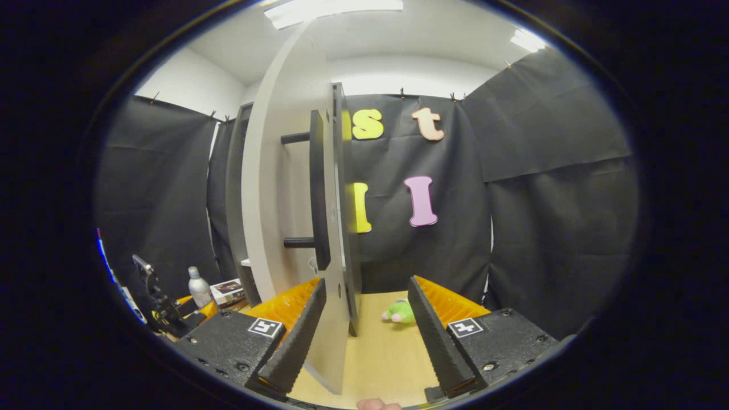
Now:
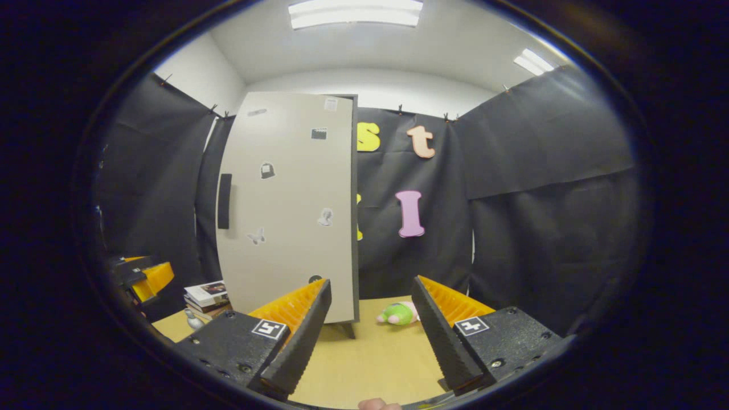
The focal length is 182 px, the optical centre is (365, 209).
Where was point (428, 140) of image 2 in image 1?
[435, 121]
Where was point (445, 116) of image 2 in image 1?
[452, 96]
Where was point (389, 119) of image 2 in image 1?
[391, 103]
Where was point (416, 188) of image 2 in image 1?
[426, 173]
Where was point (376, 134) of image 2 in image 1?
[378, 120]
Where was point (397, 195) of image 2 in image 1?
[406, 181]
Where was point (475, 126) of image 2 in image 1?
[484, 104]
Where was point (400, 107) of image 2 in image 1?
[401, 90]
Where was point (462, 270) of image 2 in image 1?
[481, 260]
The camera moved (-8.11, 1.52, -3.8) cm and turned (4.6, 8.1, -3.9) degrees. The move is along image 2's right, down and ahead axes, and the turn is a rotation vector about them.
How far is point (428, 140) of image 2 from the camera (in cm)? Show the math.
Match in image 1: (435, 121)
Lens distortion: too large to triangulate
Depth by eye ~ 98.9 cm
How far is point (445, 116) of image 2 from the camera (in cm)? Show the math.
Match in image 1: (452, 96)
Lens distortion: too large to triangulate
Depth by eye ~ 103.5 cm
